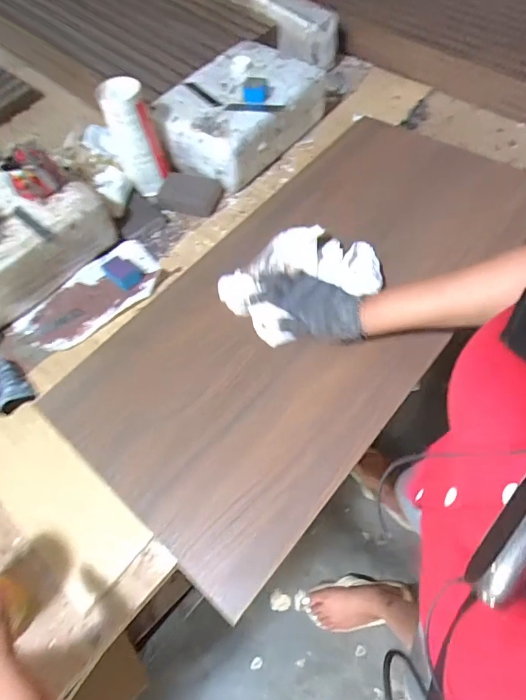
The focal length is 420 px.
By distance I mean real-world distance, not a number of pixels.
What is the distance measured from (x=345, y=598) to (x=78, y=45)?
143.3 centimetres

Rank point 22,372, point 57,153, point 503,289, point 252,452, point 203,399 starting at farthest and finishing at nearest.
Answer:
1. point 57,153
2. point 22,372
3. point 203,399
4. point 252,452
5. point 503,289

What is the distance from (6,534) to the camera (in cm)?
49.5

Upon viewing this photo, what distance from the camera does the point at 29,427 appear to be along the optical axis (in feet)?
1.821

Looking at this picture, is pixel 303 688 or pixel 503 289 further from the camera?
pixel 303 688

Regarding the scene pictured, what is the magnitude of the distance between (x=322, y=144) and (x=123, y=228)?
0.409 m

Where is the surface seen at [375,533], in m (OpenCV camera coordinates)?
(0.332, 0.543, 1.247)

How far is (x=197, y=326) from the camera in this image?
1.931ft

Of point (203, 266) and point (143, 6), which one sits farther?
point (143, 6)

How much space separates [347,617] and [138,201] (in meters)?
1.124

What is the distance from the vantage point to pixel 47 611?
0.449 meters

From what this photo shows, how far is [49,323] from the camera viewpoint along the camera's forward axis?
0.645m

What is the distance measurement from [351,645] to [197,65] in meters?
1.468

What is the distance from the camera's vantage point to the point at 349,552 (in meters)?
1.244

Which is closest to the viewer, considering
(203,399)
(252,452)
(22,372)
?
(252,452)

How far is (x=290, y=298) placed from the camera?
0.542 meters

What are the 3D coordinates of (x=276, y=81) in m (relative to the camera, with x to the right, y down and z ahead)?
(0.024, -0.466, 0.730)

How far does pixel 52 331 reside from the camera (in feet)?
2.097

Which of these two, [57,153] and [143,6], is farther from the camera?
[143,6]

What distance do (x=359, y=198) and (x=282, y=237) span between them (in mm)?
197

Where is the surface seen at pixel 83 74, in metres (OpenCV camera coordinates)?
(-0.378, -0.583, 0.890)

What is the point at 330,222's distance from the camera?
72.5 centimetres

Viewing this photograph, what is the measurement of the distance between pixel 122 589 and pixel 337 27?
1025 mm
